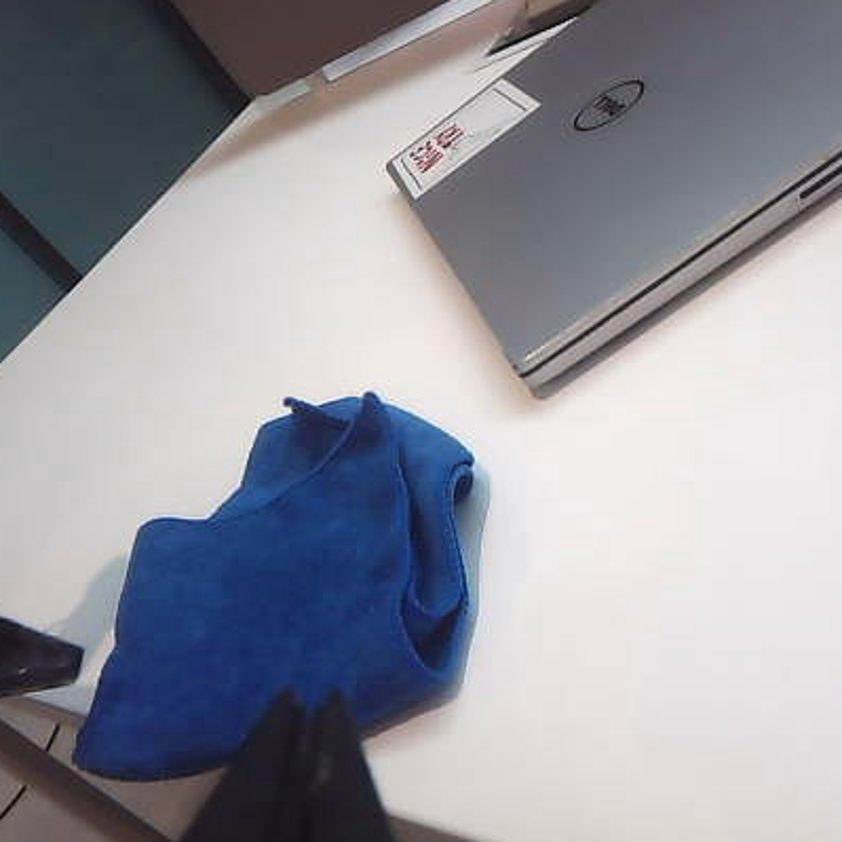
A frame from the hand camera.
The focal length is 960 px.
If the laptop and the blue rag were swept leftward together in the camera's view, which of the blue rag or the laptop would be at the back, liable to be bumped from behind?
A: the laptop B: the blue rag
A
If the robot kept only the left half of the image, would the laptop still be visible?
A: no B: yes
A
Compared with the laptop, does the blue rag have more room between it and the photo's top edge?
A: no B: yes
B
